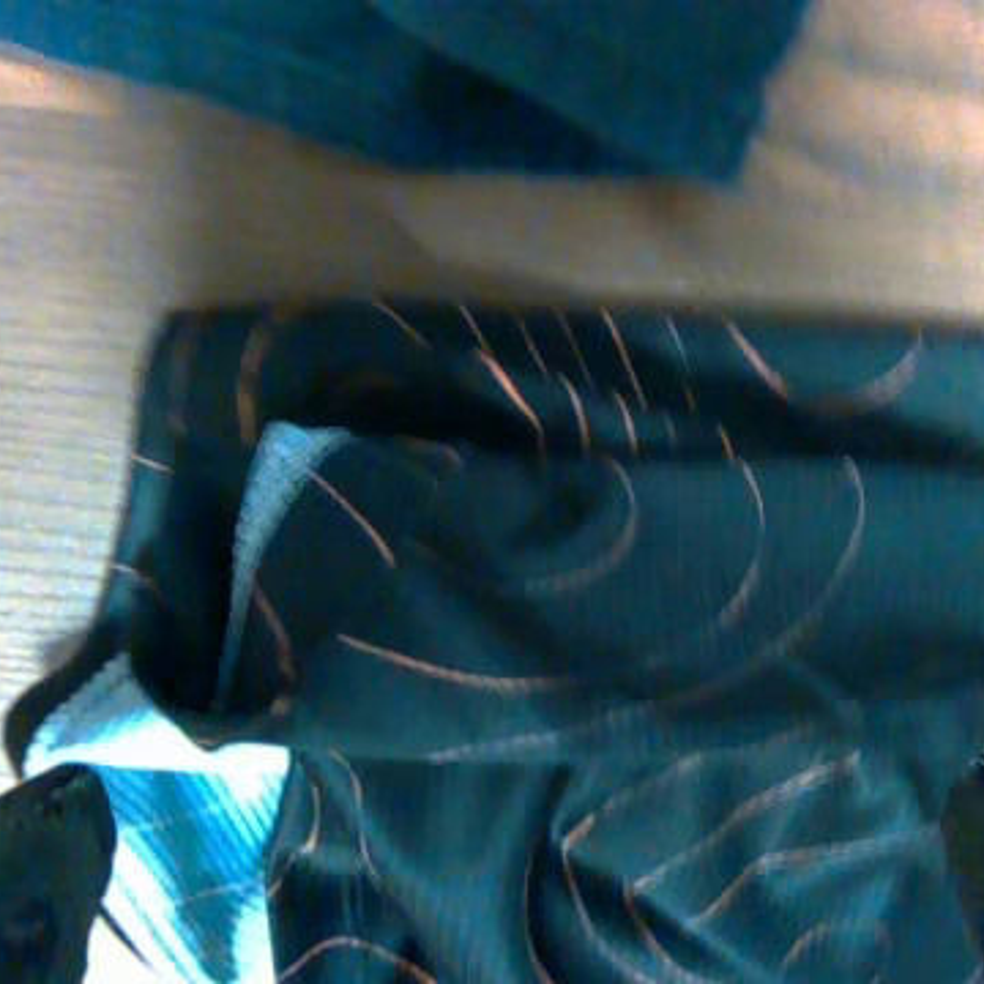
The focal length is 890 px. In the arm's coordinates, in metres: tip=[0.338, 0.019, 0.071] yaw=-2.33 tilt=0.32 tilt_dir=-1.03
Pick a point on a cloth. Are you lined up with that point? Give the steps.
Cloth: pixel (599, 589)
Going straight down, the gripper lands at: (495, 628)
Gap right in the picture ≈ 0.019 m
Gap up in the picture ≈ 0.006 m
Picture right, in the arm's axes = (cos(yaw), sin(yaw)) = (cos(-2.33), sin(-2.33)) = (-0.688, -0.725)
Picture up, in the arm's axes = (-sin(yaw), cos(yaw)) = (0.725, -0.688)
Move = gap right × picture right + gap up × picture up = 0.019 × (-0.688, -0.725) + 0.006 × (0.725, -0.688) = (-0.009, -0.018) m
Target = tip + move = (0.338, 0.019) + (-0.009, -0.018) = (0.329, 0.001) m
Length of the move = √((-0.009)² + (-0.018)²) = 0.02012 m
Lined up (within 0.02 m)? 0.02012 ≥ 0.02, so no
